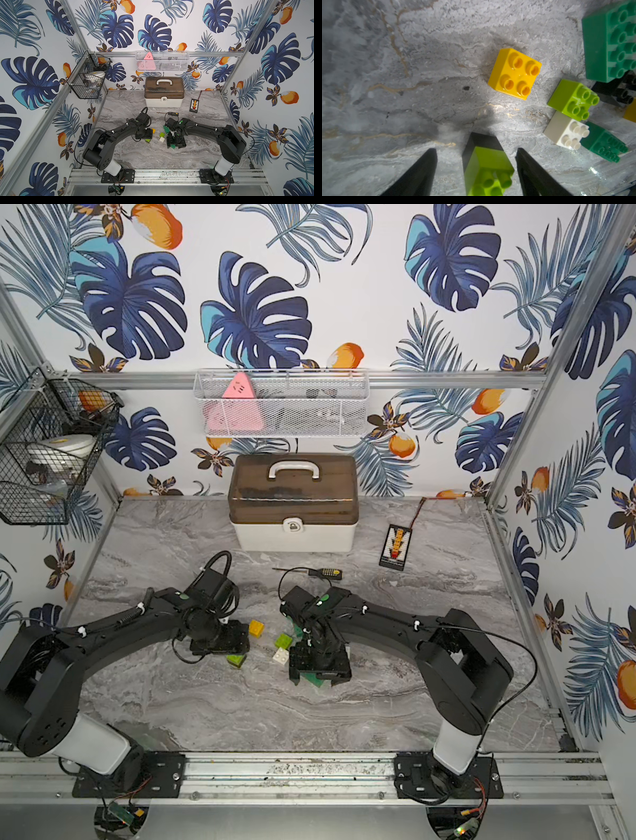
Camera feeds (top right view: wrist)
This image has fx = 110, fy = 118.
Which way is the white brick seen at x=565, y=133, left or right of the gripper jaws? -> right
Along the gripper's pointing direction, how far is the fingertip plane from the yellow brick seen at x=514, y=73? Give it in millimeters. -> roughly 22 mm
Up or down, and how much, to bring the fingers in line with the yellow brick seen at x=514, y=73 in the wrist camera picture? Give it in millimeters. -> up 62 mm
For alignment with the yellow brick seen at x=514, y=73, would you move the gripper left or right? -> right
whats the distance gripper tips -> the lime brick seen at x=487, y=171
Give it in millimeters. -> roughly 23 mm
